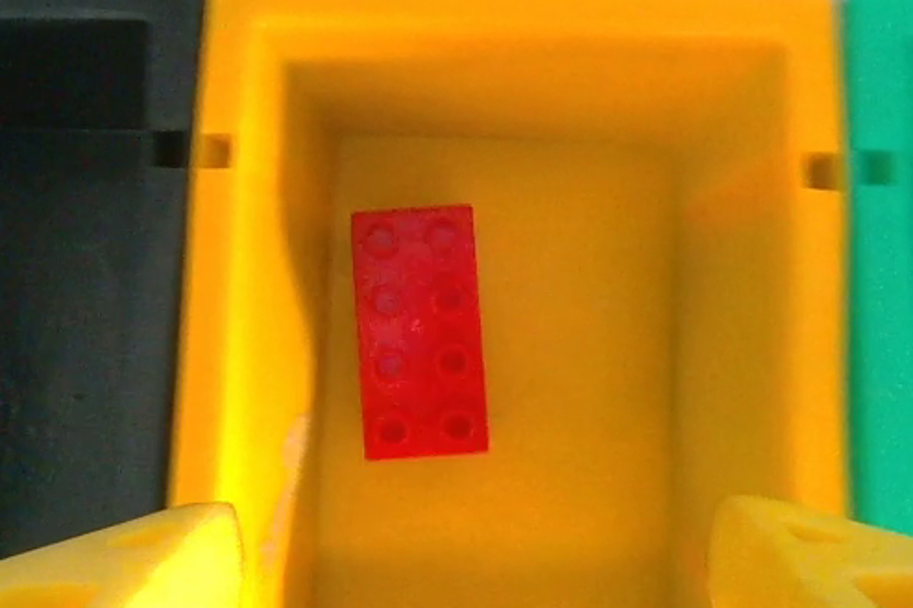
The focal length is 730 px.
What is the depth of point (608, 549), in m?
0.198
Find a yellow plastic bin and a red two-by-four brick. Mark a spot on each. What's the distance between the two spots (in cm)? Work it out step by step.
Yellow plastic bin: pixel (729, 285), depth: about 16.4 cm
Red two-by-four brick: pixel (418, 333), depth: about 17.8 cm
Offset in the image plane: about 7.2 cm
Depth offset = 17.8 - 16.4 = 1.4 cm
Straight-line distance = sqrt(offset in the image plane^2 + depth offset^2) = sqrt(7.2^2 + 1.4^2) = 7.3 cm
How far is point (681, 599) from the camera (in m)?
0.188
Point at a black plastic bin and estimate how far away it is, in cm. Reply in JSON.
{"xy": [8, 285], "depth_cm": 21.0}
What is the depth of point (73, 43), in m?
0.150
